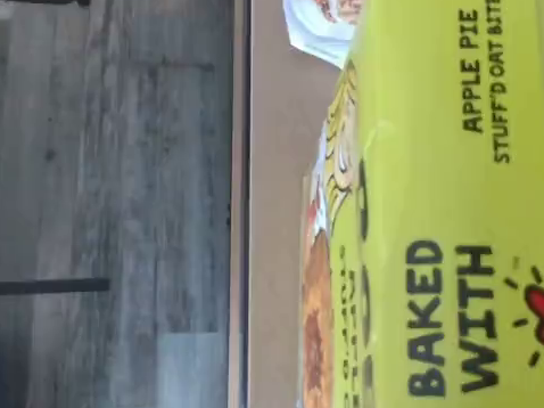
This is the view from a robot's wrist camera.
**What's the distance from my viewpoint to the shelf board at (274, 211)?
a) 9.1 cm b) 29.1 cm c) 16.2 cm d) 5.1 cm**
b)

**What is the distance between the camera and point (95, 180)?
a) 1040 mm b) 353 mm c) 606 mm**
a)

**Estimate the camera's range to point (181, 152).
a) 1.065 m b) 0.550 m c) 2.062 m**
a)

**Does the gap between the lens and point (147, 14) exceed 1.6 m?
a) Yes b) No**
b)

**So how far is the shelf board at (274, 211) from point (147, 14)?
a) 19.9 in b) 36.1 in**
b)

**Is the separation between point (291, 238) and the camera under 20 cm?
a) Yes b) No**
b)

